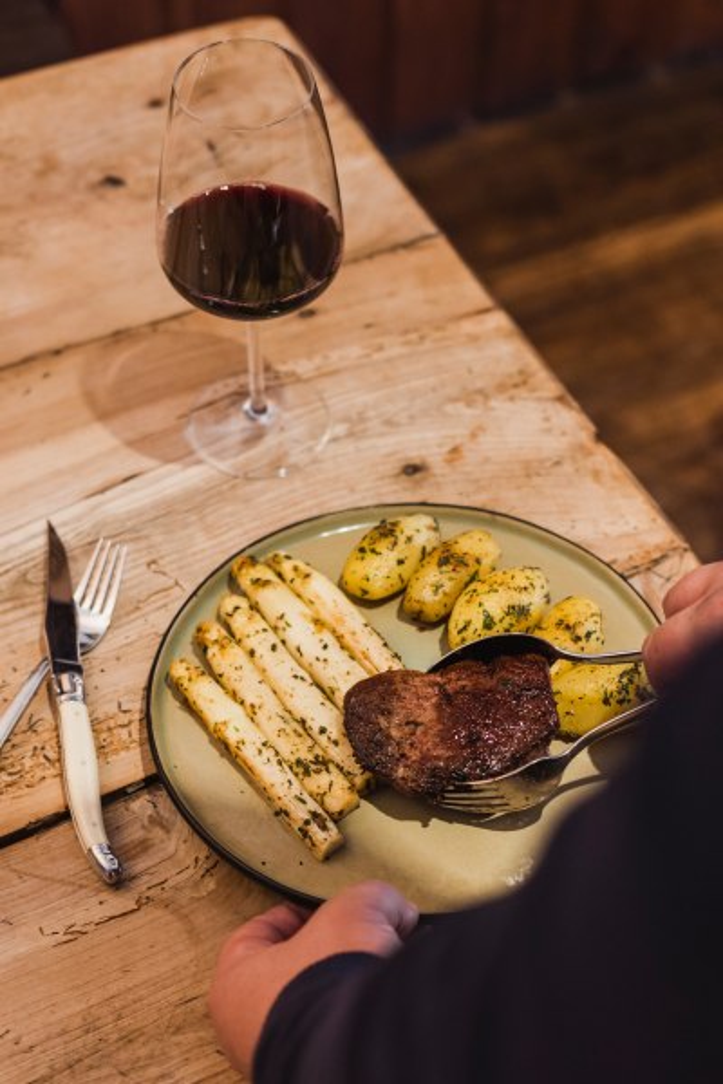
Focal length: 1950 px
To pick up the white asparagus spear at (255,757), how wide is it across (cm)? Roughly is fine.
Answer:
2
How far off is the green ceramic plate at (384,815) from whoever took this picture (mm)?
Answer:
939
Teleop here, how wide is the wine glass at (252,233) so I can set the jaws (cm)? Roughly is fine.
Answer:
10
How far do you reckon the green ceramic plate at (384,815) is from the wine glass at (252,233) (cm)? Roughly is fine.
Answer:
31
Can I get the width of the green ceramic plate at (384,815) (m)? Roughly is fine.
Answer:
0.24
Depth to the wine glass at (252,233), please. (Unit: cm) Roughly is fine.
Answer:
103
